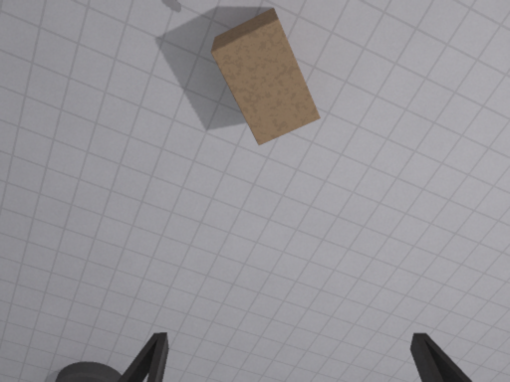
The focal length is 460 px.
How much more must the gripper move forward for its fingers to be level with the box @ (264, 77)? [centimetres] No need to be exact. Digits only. 24
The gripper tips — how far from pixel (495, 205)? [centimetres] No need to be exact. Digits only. 41
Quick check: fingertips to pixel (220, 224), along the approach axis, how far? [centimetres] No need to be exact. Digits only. 30
